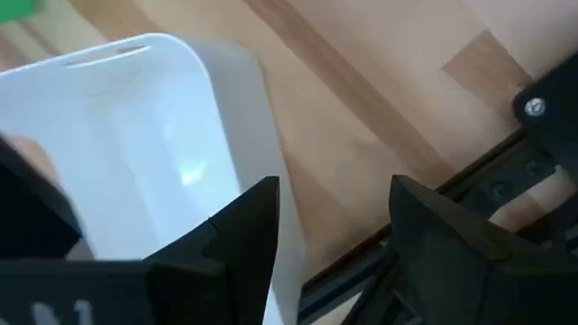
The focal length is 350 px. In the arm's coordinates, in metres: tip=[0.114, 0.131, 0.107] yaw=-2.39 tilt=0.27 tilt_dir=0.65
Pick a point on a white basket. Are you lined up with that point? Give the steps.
White basket: at (136, 140)
Where the gripper would land: (372, 95)
Offset right in the image ≈ -0.177 m
Offset up in the image ≈ -0.044 m
Image right, in the arm's axes = (cos(yaw), sin(yaw)) = (cos(-2.39), sin(-2.39)) = (-0.731, -0.683)
Image up, in the arm's axes = (-sin(yaw), cos(yaw)) = (0.683, -0.731)
Move = offset right × image right + offset up × image up = -0.177 × (-0.731, -0.683) + (-0.044) × (0.683, -0.731) = (0.099, 0.153) m
Target = tip + move = (0.114, 0.131) + (0.099, 0.153) = (0.213, 0.284) m
Length of the move = √(0.099² + 0.153²) = 0.182 m
Lined up (within 0.02 m)? 0.182 ≥ 0.02, so no
